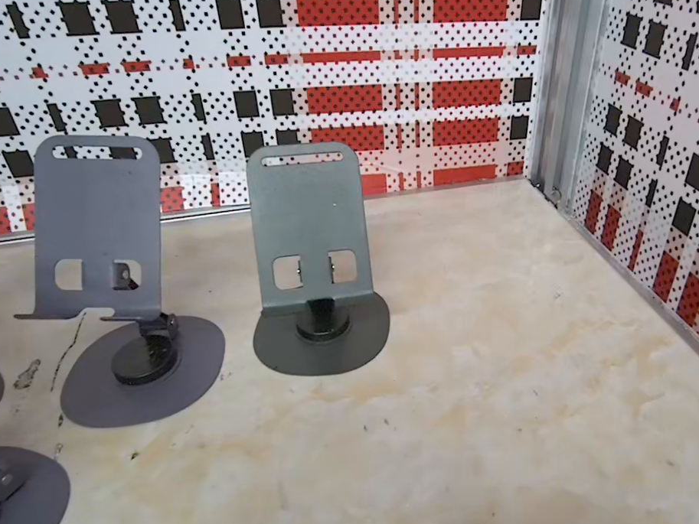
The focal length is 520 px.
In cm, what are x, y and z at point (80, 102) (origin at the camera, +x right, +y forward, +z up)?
(-21.3, 46.4, 12.0)

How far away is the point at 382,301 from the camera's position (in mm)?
339

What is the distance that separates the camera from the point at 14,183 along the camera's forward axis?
0.492 metres

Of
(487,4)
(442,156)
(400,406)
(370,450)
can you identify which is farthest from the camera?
(442,156)

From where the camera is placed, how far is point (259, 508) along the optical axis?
23.1 centimetres

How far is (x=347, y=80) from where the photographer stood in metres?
0.473

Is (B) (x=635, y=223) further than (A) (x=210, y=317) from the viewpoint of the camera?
Yes

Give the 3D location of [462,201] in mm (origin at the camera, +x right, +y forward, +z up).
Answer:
(102, 447, 49)

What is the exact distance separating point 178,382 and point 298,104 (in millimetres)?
271

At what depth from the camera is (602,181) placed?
45.6cm

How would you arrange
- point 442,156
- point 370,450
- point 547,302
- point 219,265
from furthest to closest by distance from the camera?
1. point 442,156
2. point 219,265
3. point 547,302
4. point 370,450

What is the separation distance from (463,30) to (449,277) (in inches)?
9.02

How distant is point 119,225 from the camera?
0.269m

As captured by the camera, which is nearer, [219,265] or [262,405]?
[262,405]

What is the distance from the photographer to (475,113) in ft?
1.618

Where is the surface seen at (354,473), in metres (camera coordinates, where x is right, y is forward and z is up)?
(0.004, 0.239, -0.093)

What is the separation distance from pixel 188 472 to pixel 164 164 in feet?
1.035

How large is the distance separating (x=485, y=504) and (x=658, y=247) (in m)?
0.283

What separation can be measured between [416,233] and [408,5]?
7.35 inches

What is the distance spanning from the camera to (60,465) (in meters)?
0.264

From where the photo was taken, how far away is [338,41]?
0.458 metres

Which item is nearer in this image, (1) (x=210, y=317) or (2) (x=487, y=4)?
(1) (x=210, y=317)

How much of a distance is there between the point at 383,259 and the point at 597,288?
0.153m
